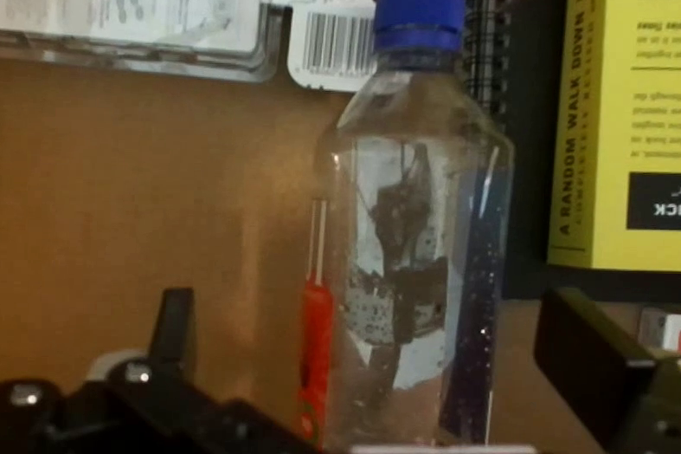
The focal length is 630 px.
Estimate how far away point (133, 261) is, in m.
0.263
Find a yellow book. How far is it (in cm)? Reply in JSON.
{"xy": [677, 173], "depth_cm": 21.8}
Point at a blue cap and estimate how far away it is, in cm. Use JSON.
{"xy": [420, 7], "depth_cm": 20.6}
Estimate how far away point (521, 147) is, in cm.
24.8
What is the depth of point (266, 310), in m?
0.263
